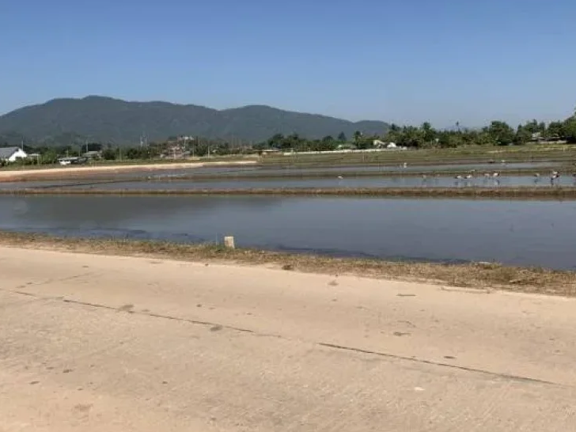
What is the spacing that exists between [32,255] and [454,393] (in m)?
8.75

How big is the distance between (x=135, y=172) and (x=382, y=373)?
67.2m

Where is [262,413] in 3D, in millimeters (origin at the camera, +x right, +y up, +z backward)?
(-160, -1213, -3829)

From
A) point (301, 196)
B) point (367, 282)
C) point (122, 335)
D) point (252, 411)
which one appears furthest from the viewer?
point (301, 196)

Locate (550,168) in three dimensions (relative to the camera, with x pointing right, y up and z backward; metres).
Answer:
(17.41, 3.20, -40.88)

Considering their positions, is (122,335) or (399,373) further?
(122,335)

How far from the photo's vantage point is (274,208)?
79.4ft

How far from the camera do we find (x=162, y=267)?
885cm

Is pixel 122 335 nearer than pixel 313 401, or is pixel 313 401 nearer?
pixel 313 401

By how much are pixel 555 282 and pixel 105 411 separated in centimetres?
520

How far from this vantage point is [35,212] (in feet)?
90.1

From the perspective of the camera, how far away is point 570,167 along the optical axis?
40.3m

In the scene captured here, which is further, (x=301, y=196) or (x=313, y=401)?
(x=301, y=196)

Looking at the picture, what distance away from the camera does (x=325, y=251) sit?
1378 cm

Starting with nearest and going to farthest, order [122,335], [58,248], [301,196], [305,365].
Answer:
[305,365]
[122,335]
[58,248]
[301,196]

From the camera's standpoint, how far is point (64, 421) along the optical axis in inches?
152

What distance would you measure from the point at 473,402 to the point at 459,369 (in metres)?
0.54

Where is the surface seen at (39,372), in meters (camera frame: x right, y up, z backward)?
(-1.92, -1.20, -4.74)

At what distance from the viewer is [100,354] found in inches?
200

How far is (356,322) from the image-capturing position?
5.63 meters

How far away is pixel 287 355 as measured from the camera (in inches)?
190

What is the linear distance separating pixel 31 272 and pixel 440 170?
38.4 metres

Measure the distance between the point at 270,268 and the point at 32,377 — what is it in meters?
4.26
